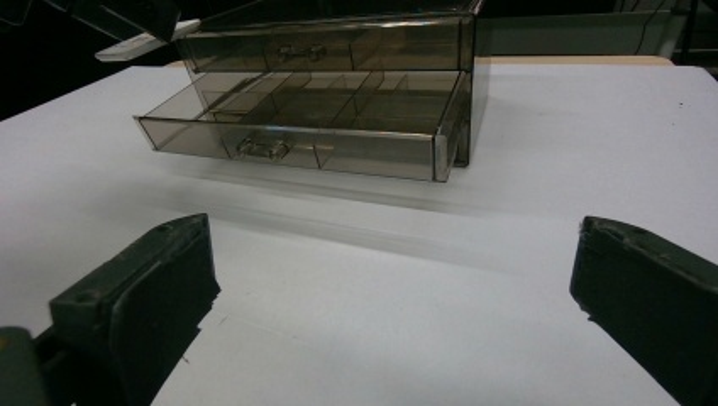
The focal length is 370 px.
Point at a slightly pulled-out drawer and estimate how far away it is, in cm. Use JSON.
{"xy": [222, 126], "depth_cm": 23.6}
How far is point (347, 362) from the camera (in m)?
0.16
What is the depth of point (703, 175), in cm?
22.7
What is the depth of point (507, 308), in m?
0.17
